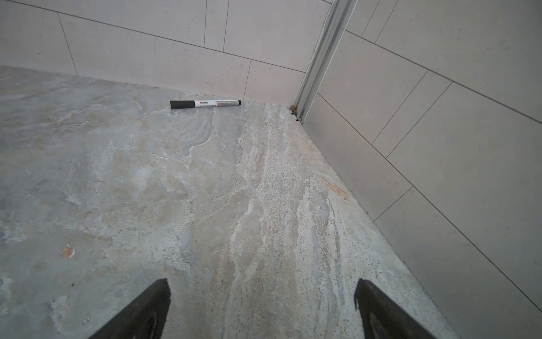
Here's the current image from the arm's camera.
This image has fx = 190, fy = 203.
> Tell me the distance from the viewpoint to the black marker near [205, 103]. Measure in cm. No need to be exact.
37
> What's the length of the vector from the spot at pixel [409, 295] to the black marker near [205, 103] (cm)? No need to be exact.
41
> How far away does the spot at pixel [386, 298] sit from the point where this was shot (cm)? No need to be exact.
8
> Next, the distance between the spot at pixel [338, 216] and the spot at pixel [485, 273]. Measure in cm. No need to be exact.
17
